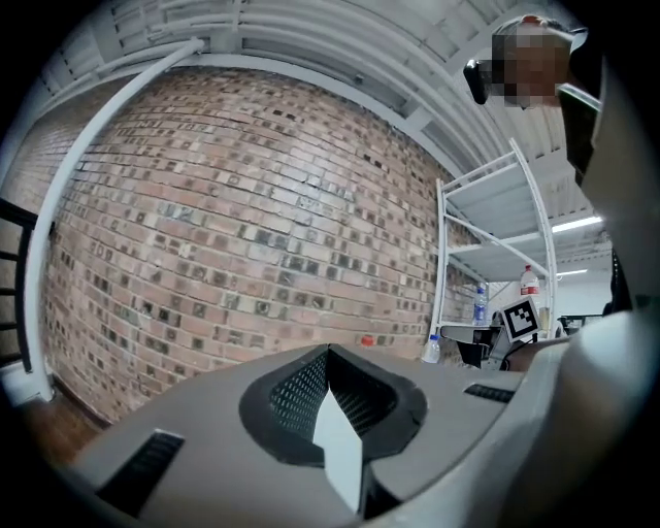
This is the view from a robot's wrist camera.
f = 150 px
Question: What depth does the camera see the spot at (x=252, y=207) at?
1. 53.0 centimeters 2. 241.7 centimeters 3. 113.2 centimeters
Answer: 1.

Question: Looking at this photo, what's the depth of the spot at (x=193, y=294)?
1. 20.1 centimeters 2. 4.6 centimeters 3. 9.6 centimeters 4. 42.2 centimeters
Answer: 4.

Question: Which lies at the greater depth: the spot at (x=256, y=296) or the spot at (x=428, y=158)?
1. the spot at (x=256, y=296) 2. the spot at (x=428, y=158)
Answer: 2.

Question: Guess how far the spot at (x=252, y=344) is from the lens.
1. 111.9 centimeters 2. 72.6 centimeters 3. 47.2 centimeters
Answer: 3.

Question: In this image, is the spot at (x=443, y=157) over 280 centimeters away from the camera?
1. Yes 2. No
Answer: 2.

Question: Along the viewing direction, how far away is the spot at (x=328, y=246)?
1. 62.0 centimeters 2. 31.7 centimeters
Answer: 1.

